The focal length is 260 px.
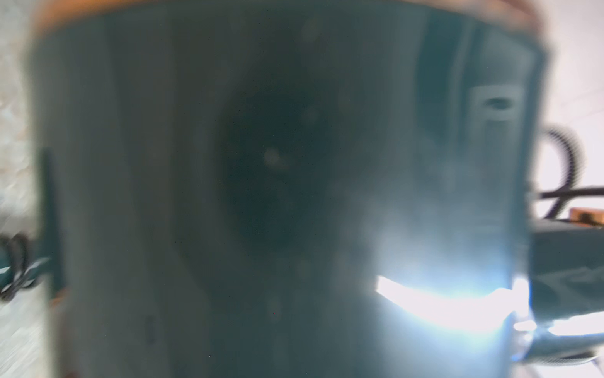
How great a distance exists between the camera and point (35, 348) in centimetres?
19.8

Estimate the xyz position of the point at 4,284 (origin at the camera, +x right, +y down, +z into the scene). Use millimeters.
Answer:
(-224, 67, 175)

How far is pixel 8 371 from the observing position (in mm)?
181

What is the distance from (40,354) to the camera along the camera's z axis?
200 millimetres

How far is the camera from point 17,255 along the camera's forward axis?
0.18 m

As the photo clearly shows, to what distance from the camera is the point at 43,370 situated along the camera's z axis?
0.20m

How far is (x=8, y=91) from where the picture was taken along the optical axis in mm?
231

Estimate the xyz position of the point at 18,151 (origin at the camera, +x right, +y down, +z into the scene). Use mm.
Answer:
(-274, -34, 225)

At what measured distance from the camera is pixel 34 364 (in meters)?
0.20

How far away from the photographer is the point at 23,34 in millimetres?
259
